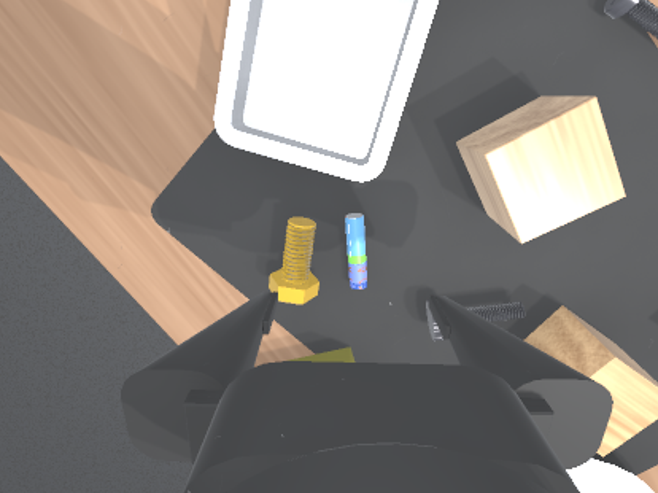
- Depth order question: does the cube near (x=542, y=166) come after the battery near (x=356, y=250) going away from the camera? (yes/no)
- no
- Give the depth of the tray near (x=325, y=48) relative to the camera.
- Roughly 7.0 in from the viewpoint.
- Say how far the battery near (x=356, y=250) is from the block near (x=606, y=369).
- They're about 5.4 in apart.
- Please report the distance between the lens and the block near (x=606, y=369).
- Approximately 7.2 in.
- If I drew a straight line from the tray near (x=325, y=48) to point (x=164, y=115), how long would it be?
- Best guess: 3.6 in.
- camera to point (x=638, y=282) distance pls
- It's 8.6 in away.
